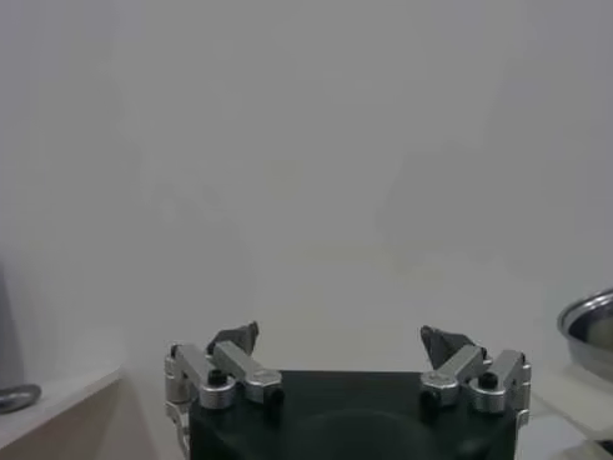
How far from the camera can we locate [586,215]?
60.0 centimetres

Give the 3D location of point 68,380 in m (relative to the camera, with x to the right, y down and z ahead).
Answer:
(-0.375, 0.236, 0.658)

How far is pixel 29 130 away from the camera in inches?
27.47

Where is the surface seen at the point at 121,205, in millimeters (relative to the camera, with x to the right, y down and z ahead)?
(-300, -40, 682)

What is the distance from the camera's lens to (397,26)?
2.068ft

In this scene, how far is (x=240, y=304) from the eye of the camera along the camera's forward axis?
66.0cm

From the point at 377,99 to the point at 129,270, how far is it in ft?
1.586

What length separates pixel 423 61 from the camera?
2.057 feet

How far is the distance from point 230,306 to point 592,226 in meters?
0.573

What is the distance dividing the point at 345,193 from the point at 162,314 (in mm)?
352

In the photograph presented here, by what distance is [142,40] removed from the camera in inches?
26.62

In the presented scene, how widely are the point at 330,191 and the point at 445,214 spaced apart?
0.594 ft

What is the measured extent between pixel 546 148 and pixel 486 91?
0.410 feet

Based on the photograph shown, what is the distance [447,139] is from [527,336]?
1.076 feet

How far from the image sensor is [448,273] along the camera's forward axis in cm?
62.5

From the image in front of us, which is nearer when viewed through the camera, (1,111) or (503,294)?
(503,294)

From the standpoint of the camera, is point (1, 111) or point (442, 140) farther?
point (1, 111)

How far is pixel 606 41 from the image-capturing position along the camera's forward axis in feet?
1.943

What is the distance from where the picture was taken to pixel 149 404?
2.218 ft

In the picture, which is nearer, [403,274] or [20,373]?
[403,274]

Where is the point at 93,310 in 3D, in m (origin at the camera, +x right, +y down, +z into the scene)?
(-0.349, 0.132, 0.686)
